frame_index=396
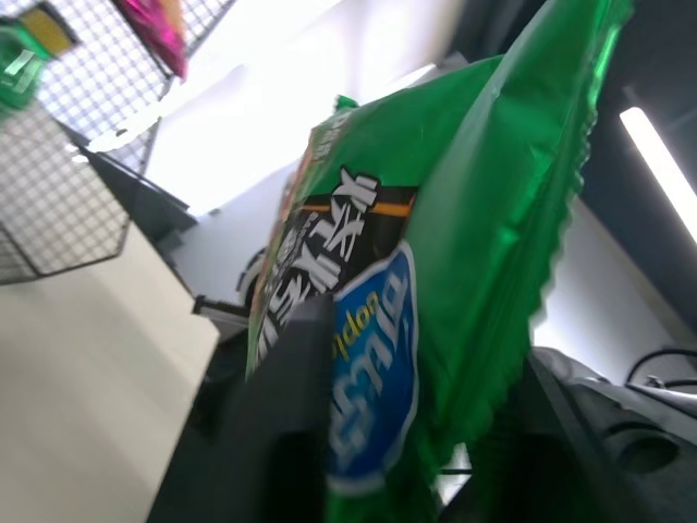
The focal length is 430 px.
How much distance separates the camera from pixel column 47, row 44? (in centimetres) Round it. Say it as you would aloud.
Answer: thirty-one centimetres
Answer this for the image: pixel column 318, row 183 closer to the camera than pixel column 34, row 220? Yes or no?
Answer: yes
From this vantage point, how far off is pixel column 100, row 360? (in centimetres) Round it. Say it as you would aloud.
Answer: forty centimetres
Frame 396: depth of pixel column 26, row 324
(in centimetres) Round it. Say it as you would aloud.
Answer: thirty-four centimetres
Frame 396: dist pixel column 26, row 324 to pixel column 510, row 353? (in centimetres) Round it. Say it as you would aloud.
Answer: thirty-nine centimetres
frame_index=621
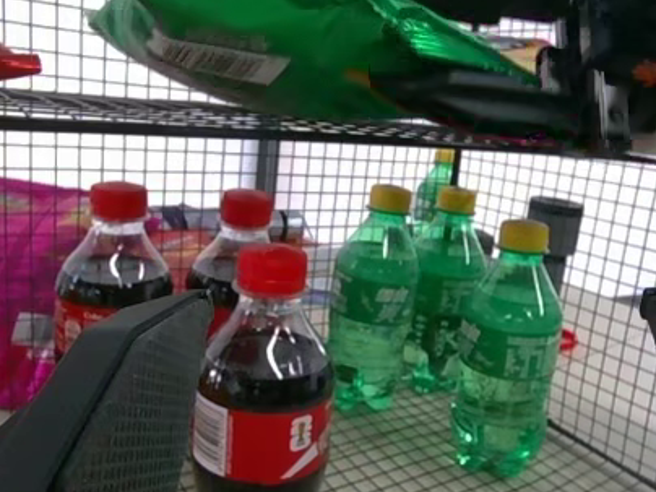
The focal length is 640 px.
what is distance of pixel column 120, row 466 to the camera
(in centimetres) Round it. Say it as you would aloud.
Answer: seven centimetres
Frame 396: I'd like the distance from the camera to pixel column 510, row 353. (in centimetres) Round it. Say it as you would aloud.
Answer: six centimetres
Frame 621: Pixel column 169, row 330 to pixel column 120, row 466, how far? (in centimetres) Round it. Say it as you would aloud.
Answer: two centimetres
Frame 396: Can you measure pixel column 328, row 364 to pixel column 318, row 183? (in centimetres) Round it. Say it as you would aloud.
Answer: eight centimetres
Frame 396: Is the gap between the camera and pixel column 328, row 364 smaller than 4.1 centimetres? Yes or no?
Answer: no
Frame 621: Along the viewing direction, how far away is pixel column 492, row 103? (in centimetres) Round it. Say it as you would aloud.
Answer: twenty-one centimetres
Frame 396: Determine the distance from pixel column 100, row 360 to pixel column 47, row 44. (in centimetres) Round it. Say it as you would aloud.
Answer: twenty-seven centimetres
